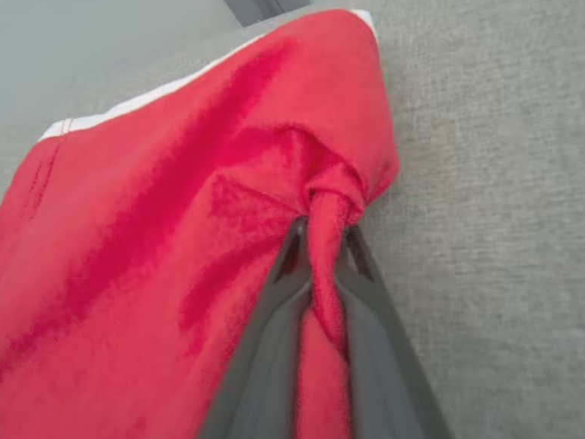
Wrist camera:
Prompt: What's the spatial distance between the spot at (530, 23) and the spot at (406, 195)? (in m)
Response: ~0.087 metres

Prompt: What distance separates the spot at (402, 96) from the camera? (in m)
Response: ~0.153 metres

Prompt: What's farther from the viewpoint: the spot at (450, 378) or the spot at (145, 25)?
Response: The spot at (145, 25)

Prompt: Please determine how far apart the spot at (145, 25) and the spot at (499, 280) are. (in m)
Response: ~0.614 metres

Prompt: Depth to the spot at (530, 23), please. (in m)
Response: ~0.138 metres

